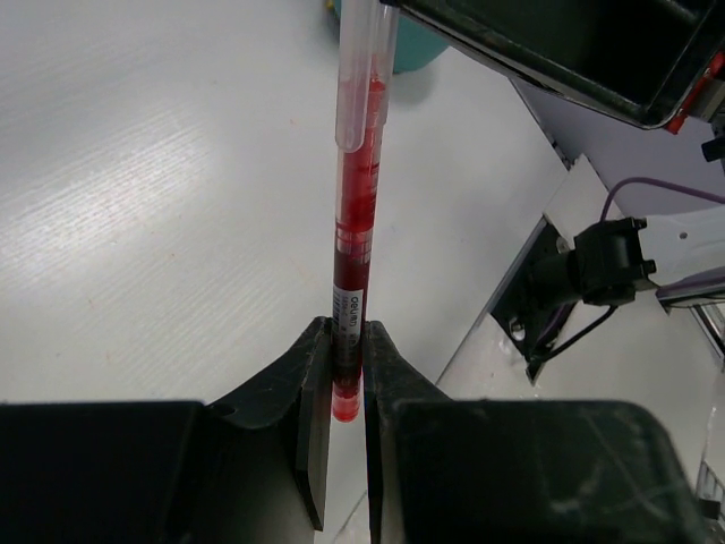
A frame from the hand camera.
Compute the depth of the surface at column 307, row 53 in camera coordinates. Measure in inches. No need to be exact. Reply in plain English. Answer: The surface at column 307, row 53 sits 18 in from the camera.
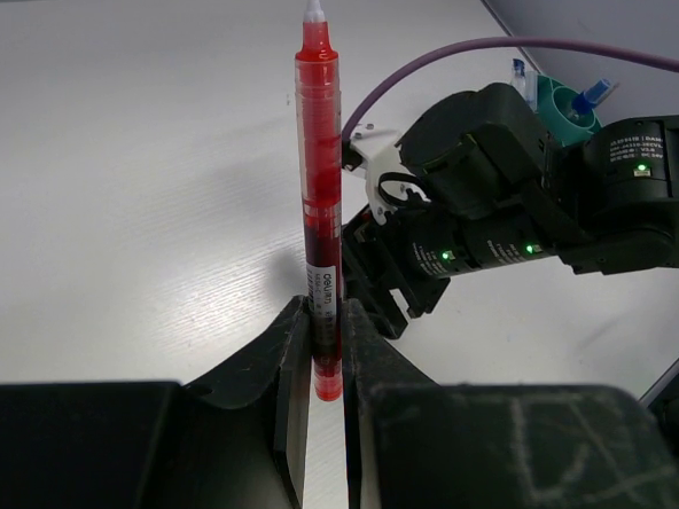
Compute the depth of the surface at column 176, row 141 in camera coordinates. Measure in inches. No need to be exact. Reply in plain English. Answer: The surface at column 176, row 141 sits 18 in from the camera.
